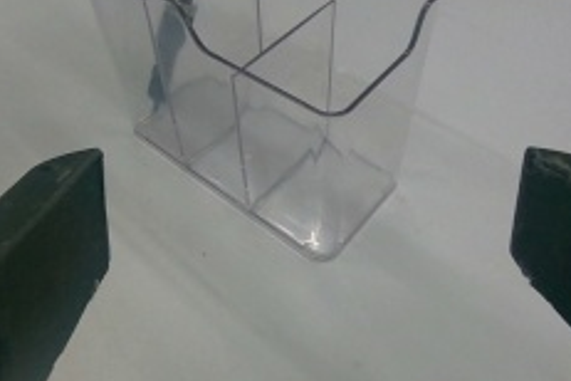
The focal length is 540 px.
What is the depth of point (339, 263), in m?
0.225
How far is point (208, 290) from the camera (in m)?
0.220
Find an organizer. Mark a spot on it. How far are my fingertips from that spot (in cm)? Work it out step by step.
Where the fingertips would meet: at (303, 176), depth ≈ 11.2 cm
Organizer: at (300, 115), depth ≈ 16.8 cm
Forward = object depth − fingertip depth = 16.8 − 11.2 = 5.6 cm
Right of the fingertips ≈ 0.3 cm
Down from the fingertips ≈ -1.6 cm
Straight-line distance = √(forward² + right² + down²) = √(5.6² + 0.3² + (-1.6)²) = 5.8 cm
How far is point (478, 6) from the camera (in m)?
0.338
